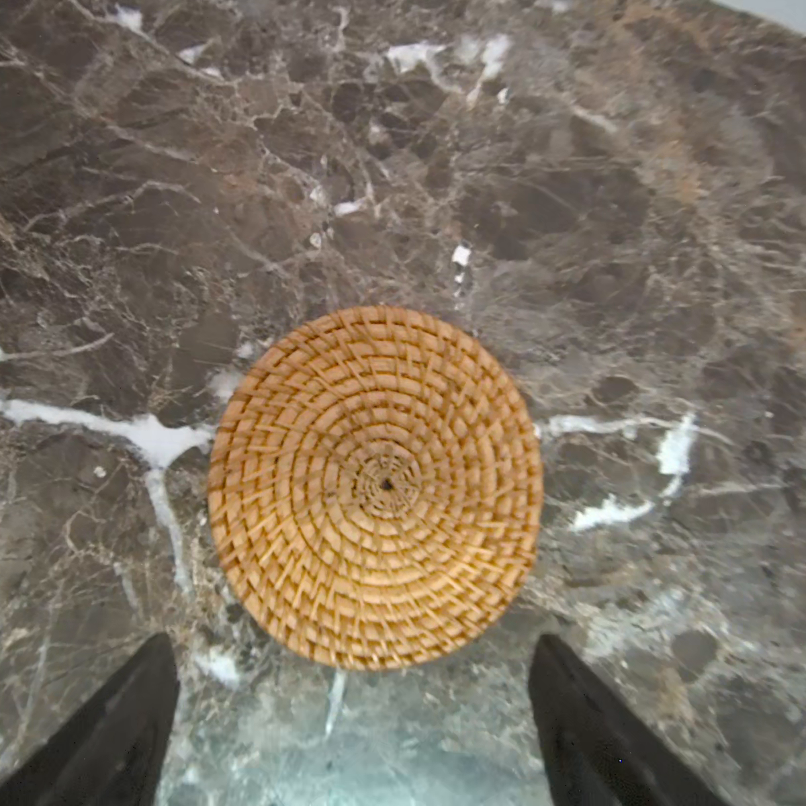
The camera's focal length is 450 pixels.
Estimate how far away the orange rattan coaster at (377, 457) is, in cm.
14.2
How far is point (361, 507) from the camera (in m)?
0.143
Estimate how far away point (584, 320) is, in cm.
15.6
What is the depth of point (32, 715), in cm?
13.5
